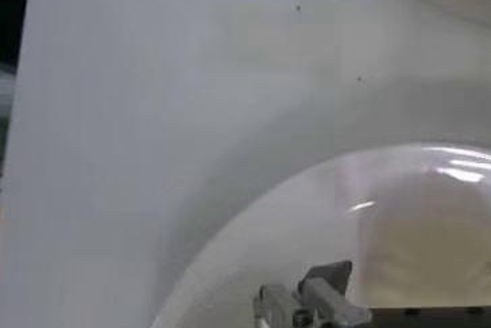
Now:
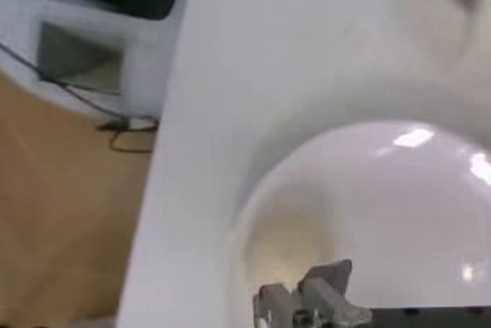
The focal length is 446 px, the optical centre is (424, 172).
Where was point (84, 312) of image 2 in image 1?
out of view
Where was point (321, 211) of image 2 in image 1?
hidden
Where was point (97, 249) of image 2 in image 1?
out of view
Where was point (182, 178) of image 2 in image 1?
[48, 296]
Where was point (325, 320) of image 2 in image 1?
on the gripper
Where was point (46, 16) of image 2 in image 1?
out of view
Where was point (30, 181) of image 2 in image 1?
out of view
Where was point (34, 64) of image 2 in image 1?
out of view
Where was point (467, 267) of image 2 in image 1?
out of view
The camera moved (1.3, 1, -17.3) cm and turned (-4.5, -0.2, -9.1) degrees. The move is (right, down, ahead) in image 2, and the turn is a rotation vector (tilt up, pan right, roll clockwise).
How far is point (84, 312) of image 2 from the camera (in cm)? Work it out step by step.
Match in image 1: out of view, so can't triangulate
Depth by eye ≈ 114.5 cm
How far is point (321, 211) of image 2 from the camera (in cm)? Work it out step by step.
Match in image 1: hidden, so can't triangulate
Depth by eye ≈ 43.1 cm
